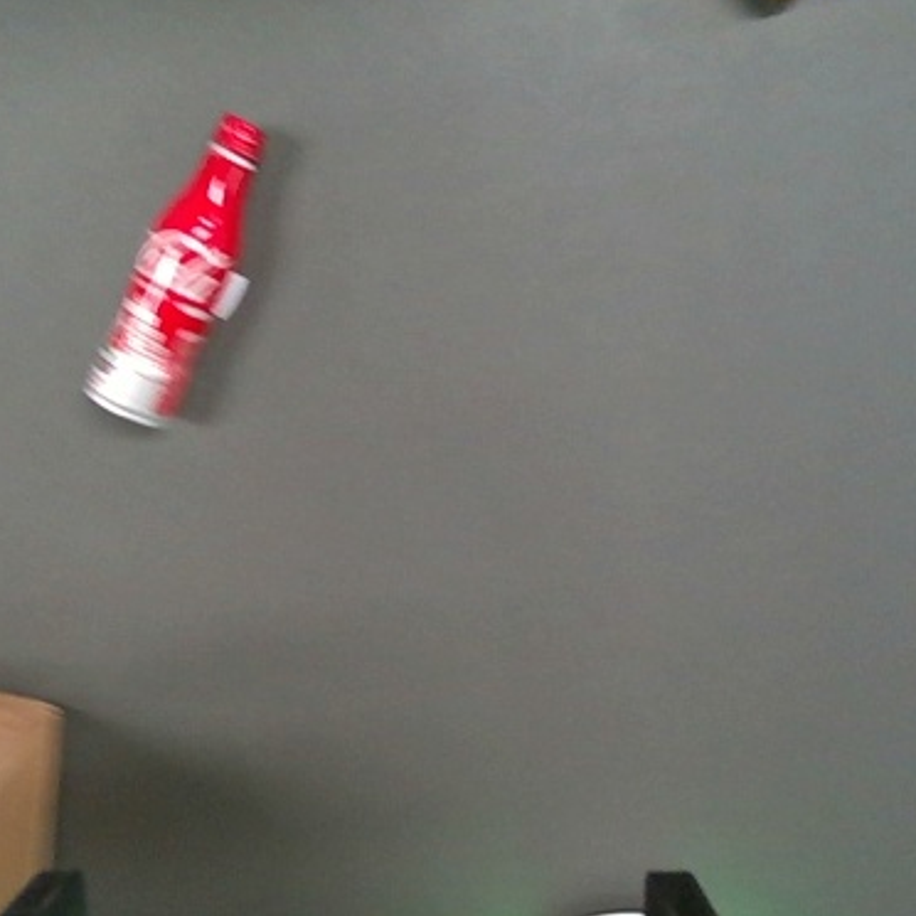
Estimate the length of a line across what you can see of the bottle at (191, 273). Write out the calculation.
Real span ≈ 18.6 cm
Edge pixels: (127, 418), (257, 126)
Span in the image = √((257 - 127)² + (418 - 126)²) = 320 px
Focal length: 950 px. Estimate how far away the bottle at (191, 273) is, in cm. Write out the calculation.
Distance = focal length × real span / span in the image = 950 × 18.6 / 320 = 55.2 cm
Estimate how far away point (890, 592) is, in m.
0.646
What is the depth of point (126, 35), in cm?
55.8
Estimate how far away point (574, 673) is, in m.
0.666
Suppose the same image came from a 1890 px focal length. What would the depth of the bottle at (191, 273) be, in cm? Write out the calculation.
Distance = focal length × real span / span in the image = 1890 × 18.6 / 320 = 109.9 cm
